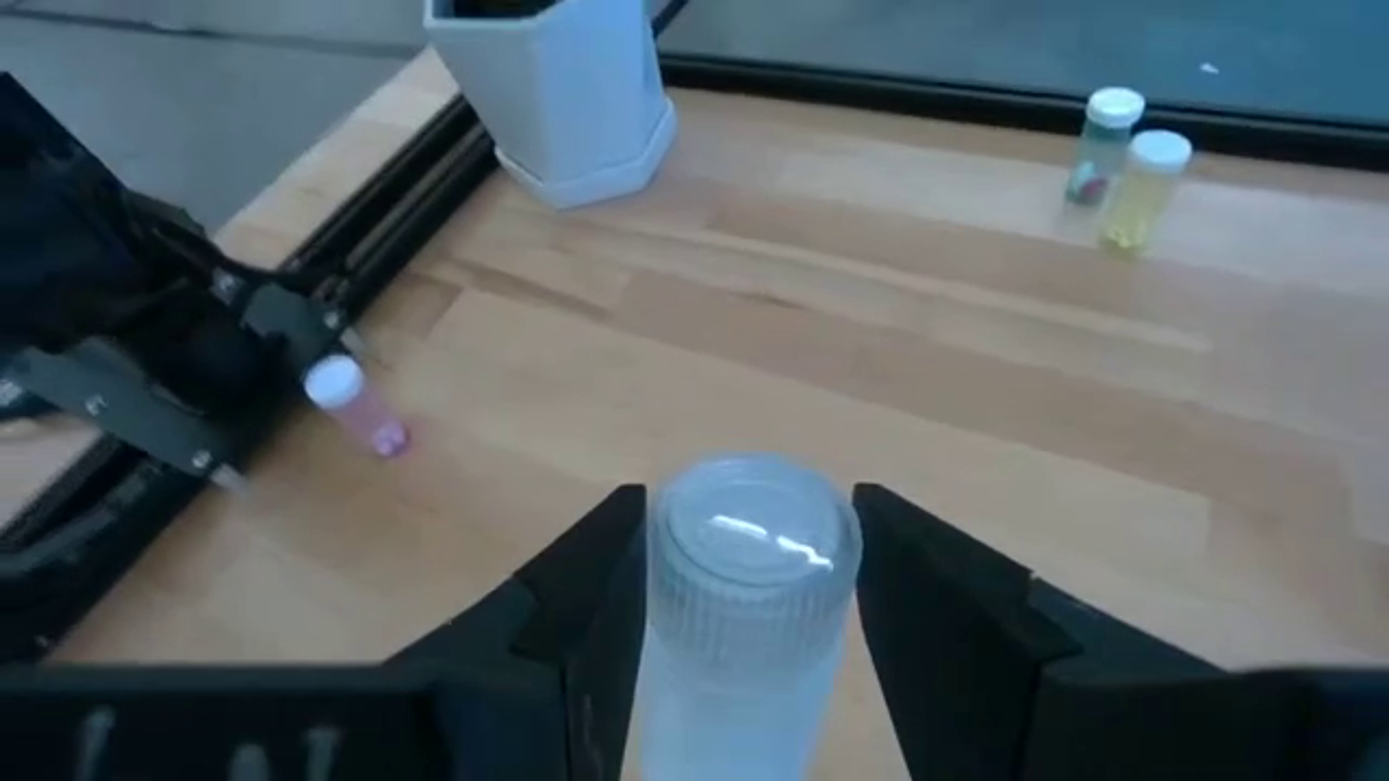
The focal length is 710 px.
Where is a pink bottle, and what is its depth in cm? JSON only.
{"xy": [335, 380], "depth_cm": 35.3}
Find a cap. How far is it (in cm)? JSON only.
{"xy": [1116, 105], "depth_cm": 37.1}
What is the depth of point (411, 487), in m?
0.384
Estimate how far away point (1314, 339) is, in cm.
33.7
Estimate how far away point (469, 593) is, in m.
0.340
